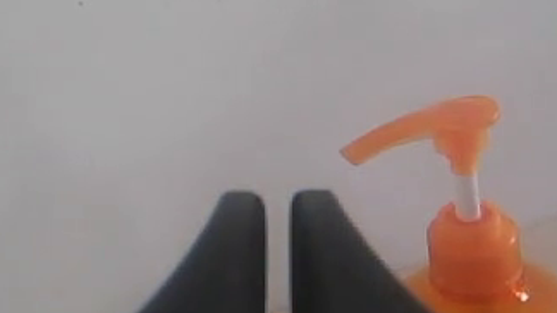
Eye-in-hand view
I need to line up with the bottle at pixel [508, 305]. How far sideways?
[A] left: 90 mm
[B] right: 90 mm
[B] right: 90 mm
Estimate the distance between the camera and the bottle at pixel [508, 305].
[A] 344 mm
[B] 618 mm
[A] 344 mm
